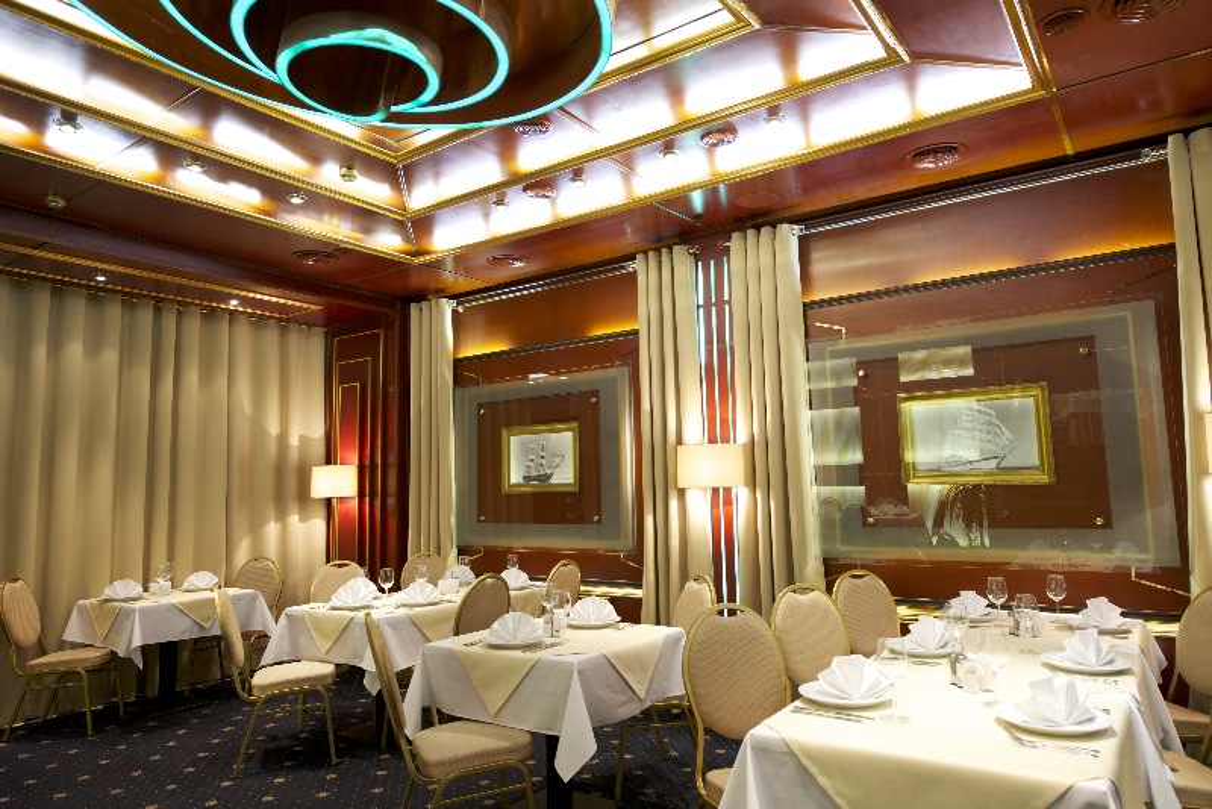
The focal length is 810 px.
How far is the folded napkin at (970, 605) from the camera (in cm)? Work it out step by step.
Edges: (959, 592), (990, 614)
Physical size ≈ 17.9 cm
Apparent size = √((990 - 959)² + (614 - 592)²) = 38 px
Distance from the camera = focal length × physical size / apparent size = 810 × 17.9 / 38 = 381.6 cm
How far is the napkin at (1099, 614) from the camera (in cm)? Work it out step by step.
Edges: (1080, 612), (1121, 612)
Physical size ≈ 17.8 cm
Apparent size = 1121 - 1080 = 41 px
Distance from the camera = focal length × physical size / apparent size = 810 × 17.8 / 41 = 351.7 cm
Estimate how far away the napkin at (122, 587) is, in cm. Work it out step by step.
Edges: (102, 592), (143, 591)
Physical size ≈ 27.0 cm
Apparent size = √((143 - 102)² + (592 - 591)²) = 41 px
Distance from the camera = focal length × physical size / apparent size = 810 × 27.0 / 41 = 533.4 cm
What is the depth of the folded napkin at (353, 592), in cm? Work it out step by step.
Edges: (329, 602), (377, 589)
Physical size ≈ 29.1 cm
Apparent size = √((377 - 329)² + (602 - 589)²) = 50 px
Distance from the camera = focal length × physical size / apparent size = 810 × 29.1 / 50 = 471.4 cm
